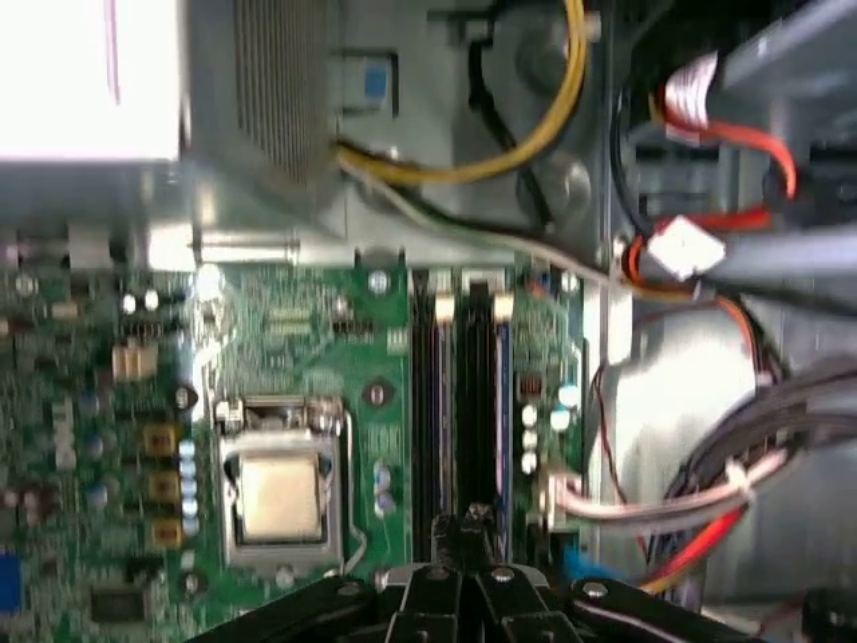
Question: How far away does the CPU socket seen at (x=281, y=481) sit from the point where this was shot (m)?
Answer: 0.201

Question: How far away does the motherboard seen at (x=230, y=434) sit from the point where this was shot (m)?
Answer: 0.201

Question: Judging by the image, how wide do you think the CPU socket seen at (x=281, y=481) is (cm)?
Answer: 4.5

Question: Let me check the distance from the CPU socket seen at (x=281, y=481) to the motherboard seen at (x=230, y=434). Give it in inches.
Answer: 1.0

